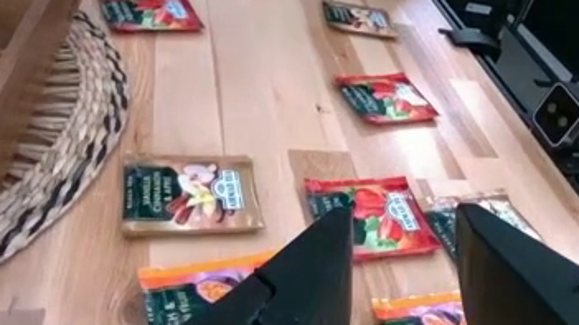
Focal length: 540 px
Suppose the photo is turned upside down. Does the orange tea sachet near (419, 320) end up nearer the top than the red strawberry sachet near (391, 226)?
yes
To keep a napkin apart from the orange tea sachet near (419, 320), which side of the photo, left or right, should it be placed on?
left
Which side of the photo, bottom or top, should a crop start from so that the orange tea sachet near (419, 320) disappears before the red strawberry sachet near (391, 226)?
bottom
